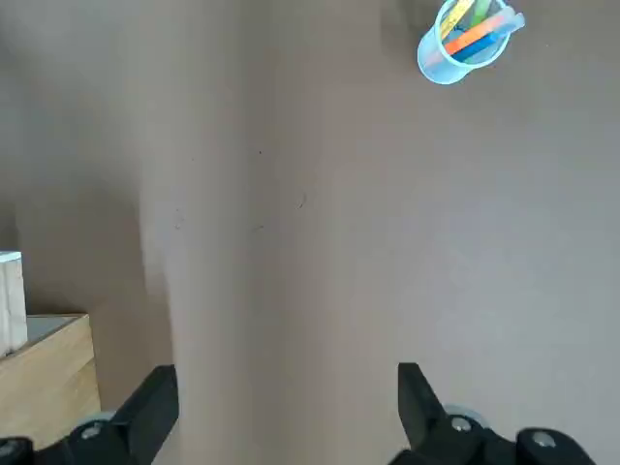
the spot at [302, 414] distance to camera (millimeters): 628
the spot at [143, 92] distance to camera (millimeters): 554
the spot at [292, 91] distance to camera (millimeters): 552
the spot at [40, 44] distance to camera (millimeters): 547
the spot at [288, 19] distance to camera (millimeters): 537
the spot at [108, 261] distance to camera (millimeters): 593
